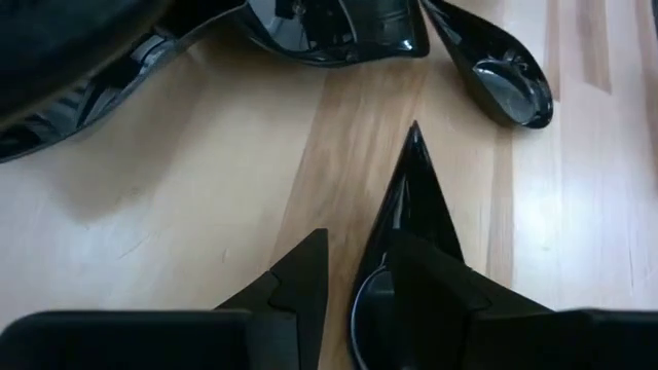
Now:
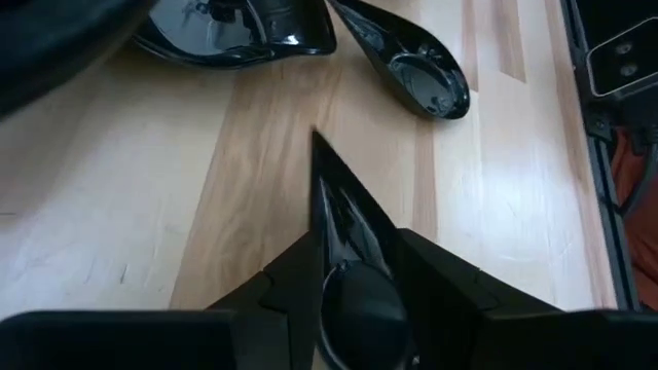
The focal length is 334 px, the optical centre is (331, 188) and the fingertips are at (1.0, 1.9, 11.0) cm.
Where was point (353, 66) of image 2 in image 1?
[438, 69]
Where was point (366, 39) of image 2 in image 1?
[453, 43]
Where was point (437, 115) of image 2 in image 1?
[519, 123]
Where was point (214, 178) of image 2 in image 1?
[305, 171]
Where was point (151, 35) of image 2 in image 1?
[255, 28]
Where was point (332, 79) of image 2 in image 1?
[417, 82]
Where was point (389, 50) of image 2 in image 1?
[474, 56]
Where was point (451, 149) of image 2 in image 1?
[531, 159]
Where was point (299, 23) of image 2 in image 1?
[406, 27]
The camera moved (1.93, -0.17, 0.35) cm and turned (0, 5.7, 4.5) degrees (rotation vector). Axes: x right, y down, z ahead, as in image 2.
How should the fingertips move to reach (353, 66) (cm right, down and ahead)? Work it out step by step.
In image 1: (438, 69)
Lens distortion: small
With the camera's turn undone = (438, 69) rotated by (0, -5.7, -4.5) degrees = (393, 65)
Parallax in x = 393 - 353 = 40 px
Pixels from centre = 393 - 331 = 62 px
Depth = (focal length × move right - pixels from centre × move ahead) / parallax = (334 × 1.93 - 62 × 0.35) / 40 = (644.62 - 21.7) / 40 = 622.92 / 40 = 15.6 cm
Right of the camera = (x - centre x) × depth / focal length = (353 - 331) × 15.6 / 334 = 1.0 cm
Down from the camera = (y - centre y) × depth / focal length = (66 - 188) × 15.6 / 334 = -5.7 cm
Offset = (right, down, depth) - fingertips = (1.0, -5.7, 15.6) - (1.0, 1.9, 11.0) = (0.0, -7.6, 4.6) cm
Between the fingers? no
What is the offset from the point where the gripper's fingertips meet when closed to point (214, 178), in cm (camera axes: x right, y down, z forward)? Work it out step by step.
In image 1: (305, 171)
Lens distortion: small
With the camera's turn undone = (305, 171) rotated by (0, -5.7, -4.5) degrees = (270, 174)
Parallax in x = 270 - 214 = 56 px
Pixels from centre = 270 - 331 = -61 px
Depth = (focal length × move right - pixels from centre × move ahead) / parallax = (334 × 1.93 - (-61) × 0.35) / 56 = (644.62 - (-21.35)) / 56 = 665.97 / 56 = 11.9 cm
Right of the camera = (x - centre x) × depth / focal length = (214 - 331) × 11.9 / 334 = -4.2 cm
Down from the camera = (y - centre y) × depth / focal length = (178 - 188) × 11.9 / 334 = -0.4 cm
Offset = (right, down, depth) - fingertips = (-4.2, -0.4, 11.9) - (1.0, 1.9, 11.0) = (-5.2, -2.3, 0.9) cm
Between the fingers? no
